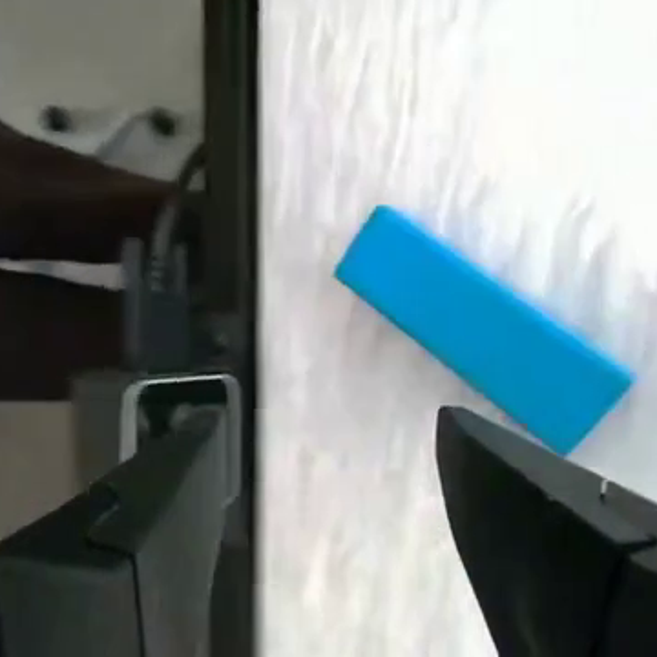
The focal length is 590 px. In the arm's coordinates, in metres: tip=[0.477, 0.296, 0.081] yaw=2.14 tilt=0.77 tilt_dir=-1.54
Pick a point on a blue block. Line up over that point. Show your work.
Blue block: at (480, 353)
Spot straight below the gripper: (477, 399)
Error right in the picture ≈ 0.007 m
Error up in the picture ≈ 0.013 m
Picture right, in the arm's axes = (cos(yaw), sin(yaw)) = (cos(2.14), sin(2.14)) = (-0.539, 0.842)
Picture up, in the arm's axes = (-sin(yaw), cos(yaw)) = (-0.842, -0.539)
Move = error right * picture right + error up * picture up = 0.007 * (-0.539, 0.842) + 0.013 * (-0.842, -0.539) = (-0.015, -0.001) m
Target = tip + move = (0.477, 0.296) + (-0.015, -0.001) = (0.462, 0.295) m
Distance to move = sqrt((-0.015)^2 + (-0.001)^2) = 0.015 m
Lined up already (within 0.02 m)? 0.015 < 0.02, so yes
